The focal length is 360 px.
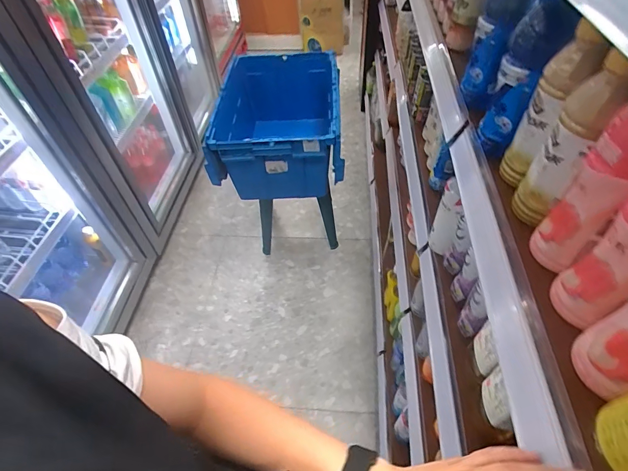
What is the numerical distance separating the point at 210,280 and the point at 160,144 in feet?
2.832

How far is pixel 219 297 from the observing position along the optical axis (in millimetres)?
1589

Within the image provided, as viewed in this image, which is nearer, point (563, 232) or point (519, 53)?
point (563, 232)

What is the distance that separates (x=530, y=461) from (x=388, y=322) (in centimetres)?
102.4

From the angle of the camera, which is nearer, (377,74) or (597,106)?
(597,106)

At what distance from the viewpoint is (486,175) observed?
20.83 inches

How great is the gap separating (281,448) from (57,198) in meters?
1.282

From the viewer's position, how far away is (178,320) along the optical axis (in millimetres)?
1482

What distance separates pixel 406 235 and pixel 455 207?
0.532m

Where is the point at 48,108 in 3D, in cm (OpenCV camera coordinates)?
(-76.2, -36.3, 103.9)

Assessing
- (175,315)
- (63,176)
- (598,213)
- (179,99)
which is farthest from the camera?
(179,99)

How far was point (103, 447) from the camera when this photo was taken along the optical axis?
195mm

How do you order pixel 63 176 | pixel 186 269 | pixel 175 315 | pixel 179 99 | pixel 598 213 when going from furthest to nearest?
pixel 179 99, pixel 186 269, pixel 175 315, pixel 63 176, pixel 598 213

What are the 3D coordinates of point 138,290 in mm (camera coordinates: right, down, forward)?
(-755, 236, 1558)

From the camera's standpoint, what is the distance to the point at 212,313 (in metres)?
1.547

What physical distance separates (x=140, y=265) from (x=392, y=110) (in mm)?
1249

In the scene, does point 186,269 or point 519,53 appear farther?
point 186,269

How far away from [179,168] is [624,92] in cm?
203.4

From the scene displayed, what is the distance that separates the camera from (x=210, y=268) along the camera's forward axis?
170.7 centimetres

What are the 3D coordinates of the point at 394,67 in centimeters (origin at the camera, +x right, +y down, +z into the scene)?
(30.3, -63.5, 136.5)

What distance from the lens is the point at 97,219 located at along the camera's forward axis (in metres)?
1.353

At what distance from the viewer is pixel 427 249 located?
0.790 metres

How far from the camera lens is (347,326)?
1.475m
